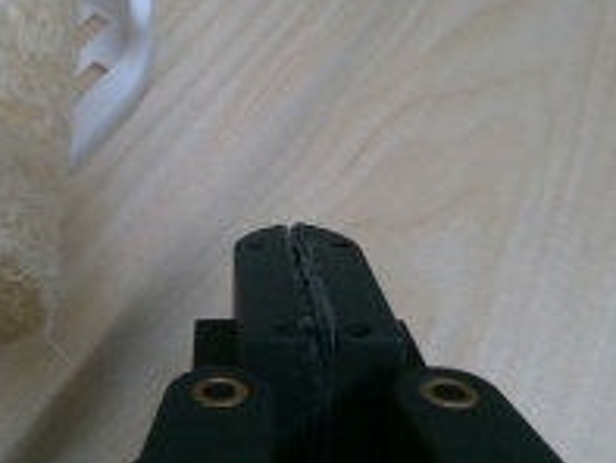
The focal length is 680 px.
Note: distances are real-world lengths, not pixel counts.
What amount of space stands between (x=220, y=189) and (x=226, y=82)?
0.090 ft

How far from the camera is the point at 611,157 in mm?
162

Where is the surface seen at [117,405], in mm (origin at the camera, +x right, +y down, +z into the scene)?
(-33, 30, 115)

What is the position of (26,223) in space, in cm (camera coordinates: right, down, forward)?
(-3.9, -0.1, 9.0)

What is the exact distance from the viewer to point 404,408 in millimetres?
70

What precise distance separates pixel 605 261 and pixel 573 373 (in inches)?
1.06

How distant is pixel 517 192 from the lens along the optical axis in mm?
153

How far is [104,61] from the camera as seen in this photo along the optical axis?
14.4cm

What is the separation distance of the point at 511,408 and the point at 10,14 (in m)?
0.083

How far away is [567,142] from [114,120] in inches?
4.00

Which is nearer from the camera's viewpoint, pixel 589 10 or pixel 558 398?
pixel 558 398

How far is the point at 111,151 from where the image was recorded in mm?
137

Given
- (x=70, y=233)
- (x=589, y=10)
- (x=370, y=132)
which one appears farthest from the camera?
(x=589, y=10)

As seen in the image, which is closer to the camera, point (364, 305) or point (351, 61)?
point (364, 305)

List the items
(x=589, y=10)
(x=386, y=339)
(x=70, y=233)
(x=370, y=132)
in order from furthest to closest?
1. (x=589, y=10)
2. (x=370, y=132)
3. (x=70, y=233)
4. (x=386, y=339)

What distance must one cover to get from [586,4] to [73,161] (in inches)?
5.37

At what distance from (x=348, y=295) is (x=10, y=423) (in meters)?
0.065

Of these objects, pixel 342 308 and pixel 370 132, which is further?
pixel 370 132

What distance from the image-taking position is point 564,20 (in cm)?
18.0

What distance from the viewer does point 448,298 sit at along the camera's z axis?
138 mm

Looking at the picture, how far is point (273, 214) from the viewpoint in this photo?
138mm

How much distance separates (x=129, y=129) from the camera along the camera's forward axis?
0.140 m

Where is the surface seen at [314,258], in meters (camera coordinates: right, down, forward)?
(0.001, 0.004, 0.095)
